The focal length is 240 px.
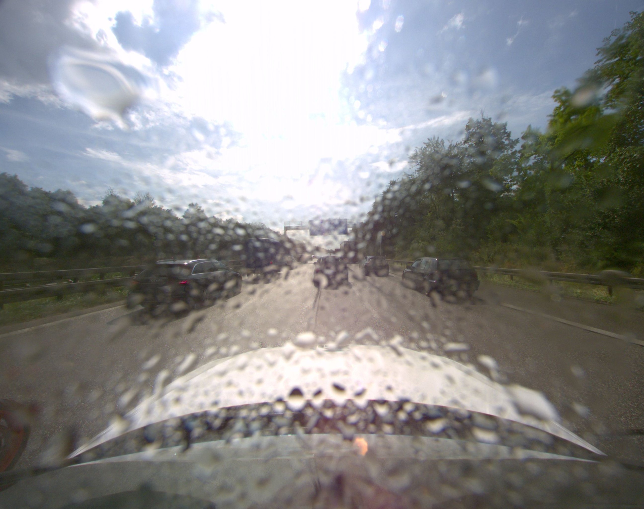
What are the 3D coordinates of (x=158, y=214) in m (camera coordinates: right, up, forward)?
(-43.32, 9.87, 62.27)

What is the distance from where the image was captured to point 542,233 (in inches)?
583

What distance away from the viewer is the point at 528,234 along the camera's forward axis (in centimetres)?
1599

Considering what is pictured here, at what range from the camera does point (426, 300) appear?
306 inches

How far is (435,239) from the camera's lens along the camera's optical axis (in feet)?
106

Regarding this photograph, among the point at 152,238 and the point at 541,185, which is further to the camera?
the point at 152,238

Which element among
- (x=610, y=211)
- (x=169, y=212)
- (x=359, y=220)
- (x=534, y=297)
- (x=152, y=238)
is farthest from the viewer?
(x=152, y=238)

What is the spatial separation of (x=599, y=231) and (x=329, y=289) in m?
12.4

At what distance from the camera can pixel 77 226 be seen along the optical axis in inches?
2355

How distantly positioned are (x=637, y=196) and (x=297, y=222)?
45.2 m

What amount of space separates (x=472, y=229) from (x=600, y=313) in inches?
825

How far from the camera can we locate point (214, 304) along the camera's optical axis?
7.60m

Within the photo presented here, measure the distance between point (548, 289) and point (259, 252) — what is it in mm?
14189

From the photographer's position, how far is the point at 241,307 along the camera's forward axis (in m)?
7.14

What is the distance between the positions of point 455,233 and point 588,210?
1536 centimetres

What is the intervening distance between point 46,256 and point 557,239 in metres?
85.8

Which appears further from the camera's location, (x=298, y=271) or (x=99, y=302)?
(x=298, y=271)

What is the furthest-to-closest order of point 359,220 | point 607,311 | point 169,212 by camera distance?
point 169,212, point 359,220, point 607,311

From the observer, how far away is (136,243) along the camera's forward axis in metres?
68.3

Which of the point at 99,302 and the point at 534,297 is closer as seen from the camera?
the point at 99,302

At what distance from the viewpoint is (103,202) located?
211 feet

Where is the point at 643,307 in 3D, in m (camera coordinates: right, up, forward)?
(8.31, -1.41, 6.32)

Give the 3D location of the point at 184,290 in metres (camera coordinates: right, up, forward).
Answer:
(-3.71, -0.98, 6.30)
